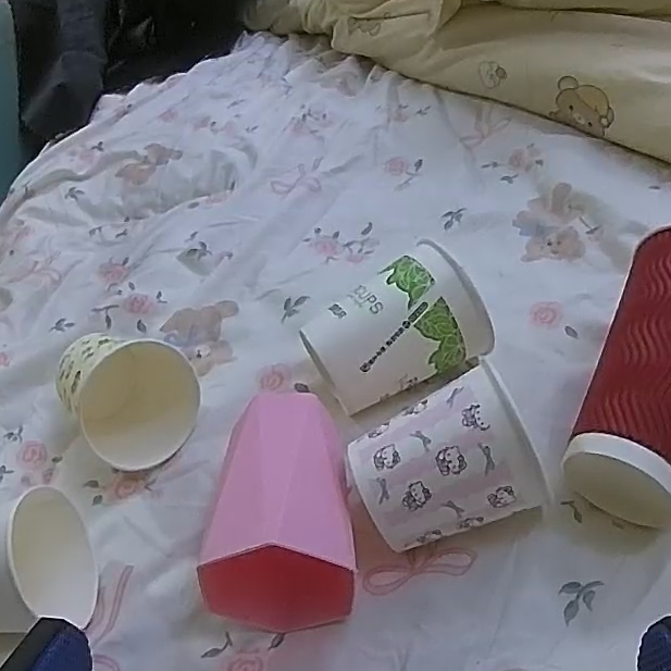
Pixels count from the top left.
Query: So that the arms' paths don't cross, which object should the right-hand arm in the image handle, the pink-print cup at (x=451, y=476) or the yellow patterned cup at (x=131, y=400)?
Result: the pink-print cup
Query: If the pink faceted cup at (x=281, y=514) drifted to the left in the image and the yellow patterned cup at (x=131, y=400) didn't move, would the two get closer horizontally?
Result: yes
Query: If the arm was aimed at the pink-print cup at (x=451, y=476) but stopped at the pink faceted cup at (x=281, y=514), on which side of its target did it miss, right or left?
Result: left
